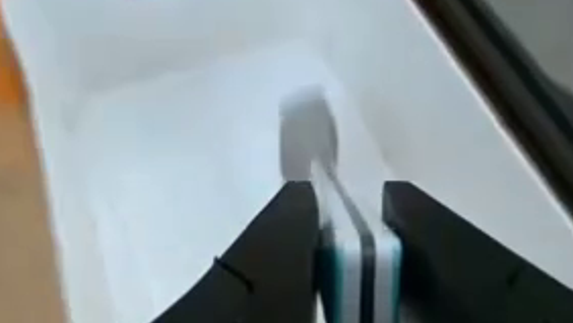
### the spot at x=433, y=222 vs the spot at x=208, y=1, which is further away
I'd go with the spot at x=208, y=1.

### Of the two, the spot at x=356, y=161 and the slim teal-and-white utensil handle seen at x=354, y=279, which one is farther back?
The spot at x=356, y=161 is deeper.

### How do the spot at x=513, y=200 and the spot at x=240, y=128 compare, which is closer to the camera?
The closer one is the spot at x=513, y=200.

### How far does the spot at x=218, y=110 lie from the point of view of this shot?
298 millimeters, roughly.

